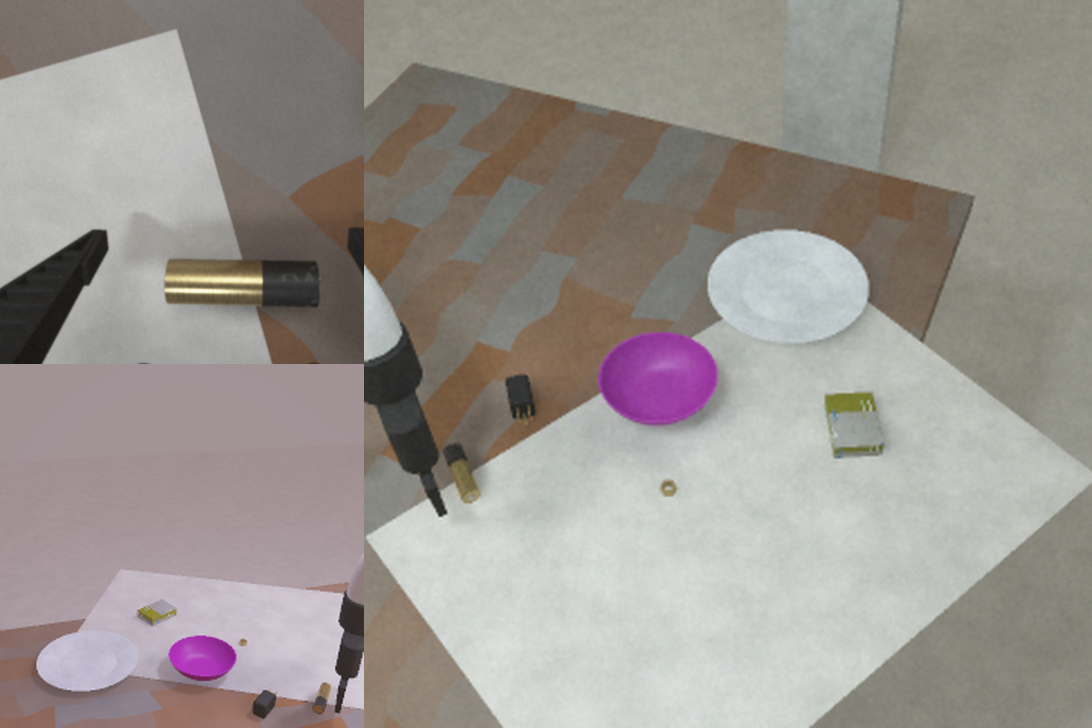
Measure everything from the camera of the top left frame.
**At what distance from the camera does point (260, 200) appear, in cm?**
~19.7 cm

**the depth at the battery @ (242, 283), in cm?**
~19.0 cm

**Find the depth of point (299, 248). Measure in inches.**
~8.0 in

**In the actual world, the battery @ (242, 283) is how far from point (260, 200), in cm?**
~3.9 cm

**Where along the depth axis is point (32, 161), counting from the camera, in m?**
~0.204 m

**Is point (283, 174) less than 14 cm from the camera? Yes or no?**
No

